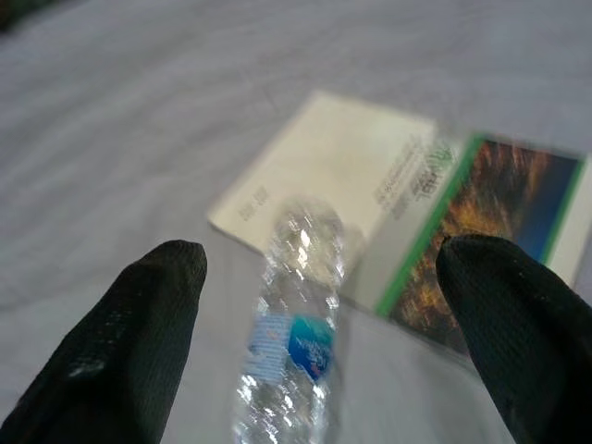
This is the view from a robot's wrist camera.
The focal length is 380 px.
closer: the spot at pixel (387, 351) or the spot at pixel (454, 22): spot at pixel (387, 351)
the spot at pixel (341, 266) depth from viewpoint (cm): 27.9
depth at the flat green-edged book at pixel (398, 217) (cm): 29.4
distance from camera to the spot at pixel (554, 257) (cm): 24.6
